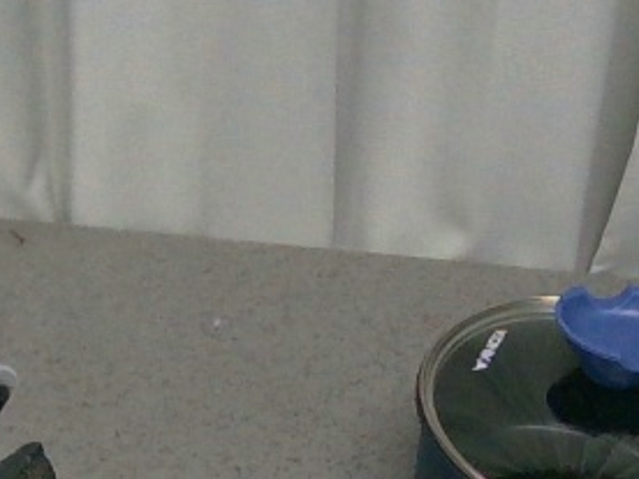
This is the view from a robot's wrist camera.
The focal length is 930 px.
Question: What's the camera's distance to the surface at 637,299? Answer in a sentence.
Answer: The camera is separated from the surface at 637,299 by 423 mm.

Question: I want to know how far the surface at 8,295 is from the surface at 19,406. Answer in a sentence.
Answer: The direct distance between the surface at 8,295 and the surface at 19,406 works out to 124 mm.

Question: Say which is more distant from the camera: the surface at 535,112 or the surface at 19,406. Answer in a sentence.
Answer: Measured from the camera, the farther of the surface at 535,112 and the surface at 19,406 is the surface at 535,112.

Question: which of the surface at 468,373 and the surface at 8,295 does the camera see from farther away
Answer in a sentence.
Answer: When the surface at 468,373 and the surface at 8,295 are compared by camera distance, the farther is the surface at 8,295.

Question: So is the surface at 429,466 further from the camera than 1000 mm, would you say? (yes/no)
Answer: No

